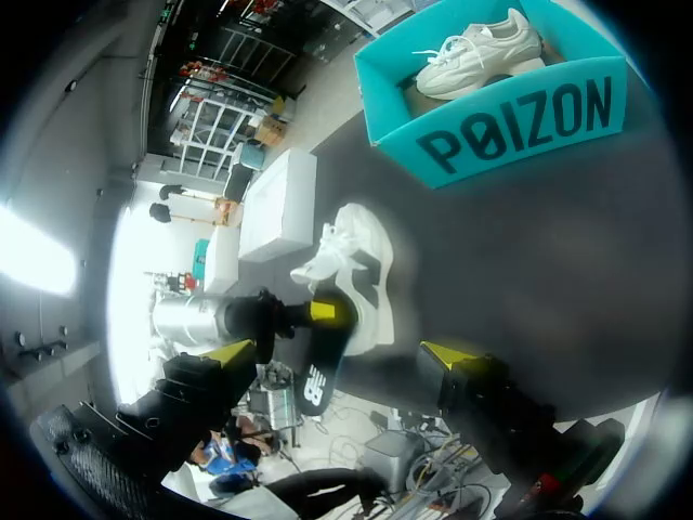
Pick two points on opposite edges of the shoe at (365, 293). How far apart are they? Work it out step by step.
Real size ≈ 22.8 cm
Edge pixels: (322, 231), (393, 333)
Size in the image = sqrt((393 - 322)^2 + (333 - 231)^2) = 124 px
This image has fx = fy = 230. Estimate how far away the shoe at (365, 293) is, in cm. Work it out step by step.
Depth = focal length * real size / size in the image = 230 * 22.8 / 124 = 42.3 cm
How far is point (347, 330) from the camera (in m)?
0.350
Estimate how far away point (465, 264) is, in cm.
30.7
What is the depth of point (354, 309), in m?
0.368
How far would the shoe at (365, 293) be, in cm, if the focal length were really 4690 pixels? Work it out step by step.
Depth = focal length * real size / size in the image = 4690 * 22.8 / 124 = 862.4 cm
